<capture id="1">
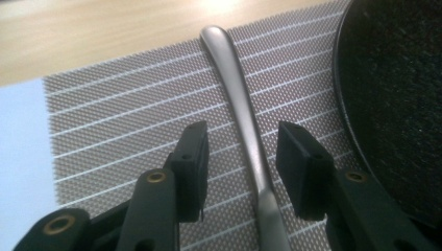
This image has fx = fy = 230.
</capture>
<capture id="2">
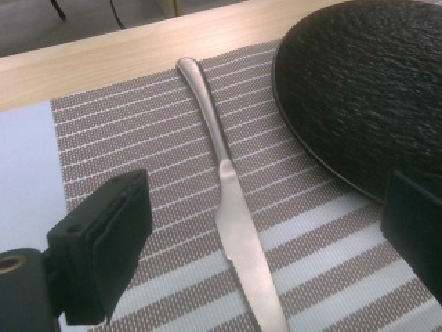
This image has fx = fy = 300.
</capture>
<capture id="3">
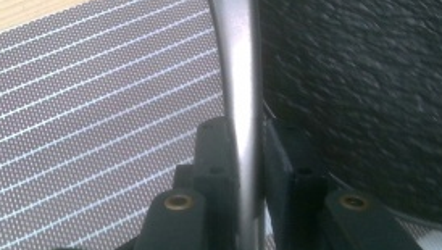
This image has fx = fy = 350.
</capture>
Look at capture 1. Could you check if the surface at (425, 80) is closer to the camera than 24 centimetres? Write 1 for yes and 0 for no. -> 1
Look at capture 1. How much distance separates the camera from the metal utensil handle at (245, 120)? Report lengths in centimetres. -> It's about 12.3 centimetres away.
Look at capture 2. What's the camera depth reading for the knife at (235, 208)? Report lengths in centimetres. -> The depth is 17.4 centimetres.
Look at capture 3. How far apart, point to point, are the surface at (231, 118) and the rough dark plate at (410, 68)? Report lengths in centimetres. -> The distance is about 12.8 centimetres.
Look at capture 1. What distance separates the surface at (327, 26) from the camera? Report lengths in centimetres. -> The surface at (327, 26) sits about 15.0 centimetres away.
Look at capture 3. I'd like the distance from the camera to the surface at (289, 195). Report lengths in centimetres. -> Looks like 7.6 centimetres.
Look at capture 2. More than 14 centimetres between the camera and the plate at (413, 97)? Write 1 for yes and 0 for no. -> 1
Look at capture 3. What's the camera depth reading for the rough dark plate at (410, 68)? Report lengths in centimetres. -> Its depth is about 18.0 centimetres.
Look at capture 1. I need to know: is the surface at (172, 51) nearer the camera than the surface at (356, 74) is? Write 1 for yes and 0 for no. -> 0
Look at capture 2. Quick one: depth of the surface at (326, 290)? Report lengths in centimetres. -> It's roughly 14.9 centimetres from the lens.
